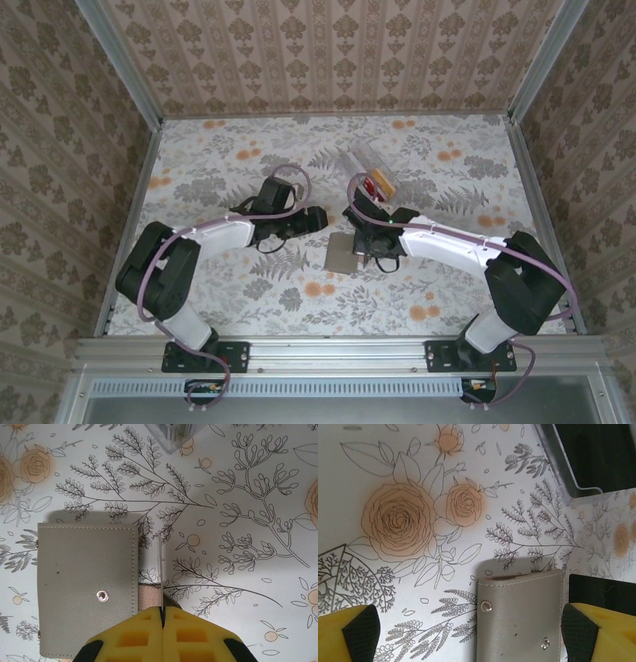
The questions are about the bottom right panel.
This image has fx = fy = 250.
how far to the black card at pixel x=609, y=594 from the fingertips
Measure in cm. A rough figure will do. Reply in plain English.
From the end effector fingertips to the black card at pixel x=609, y=594 it is 13 cm.

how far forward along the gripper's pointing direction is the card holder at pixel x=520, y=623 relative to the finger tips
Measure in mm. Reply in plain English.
Measured along the approach axis, the fingertips are short of the card holder at pixel x=520, y=623 by 47 mm.

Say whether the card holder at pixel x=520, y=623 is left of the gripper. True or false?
false

